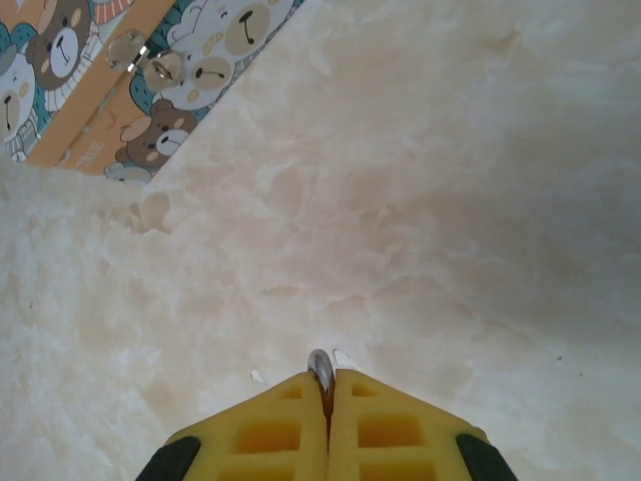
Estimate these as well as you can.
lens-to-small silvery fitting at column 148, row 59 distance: 18.8 cm
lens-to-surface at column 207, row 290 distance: 22.8 cm
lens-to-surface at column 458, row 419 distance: 6.9 cm
